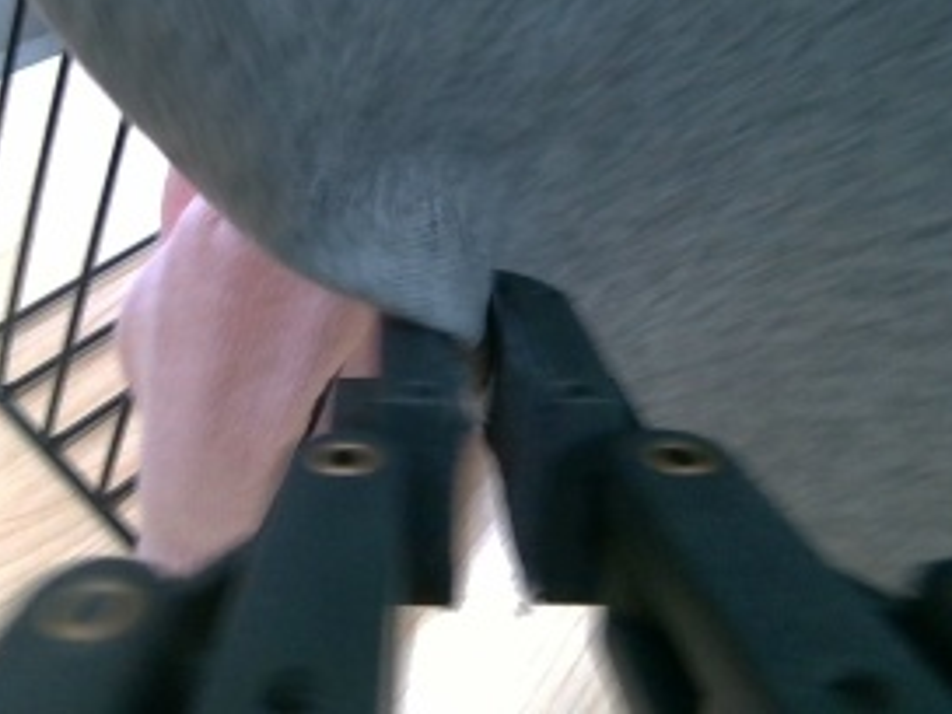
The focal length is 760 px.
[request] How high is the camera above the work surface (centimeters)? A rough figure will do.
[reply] about 24 cm
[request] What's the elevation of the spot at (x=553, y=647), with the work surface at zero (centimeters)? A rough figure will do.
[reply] about 0 cm
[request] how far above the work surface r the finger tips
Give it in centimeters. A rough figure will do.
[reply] about 15 cm
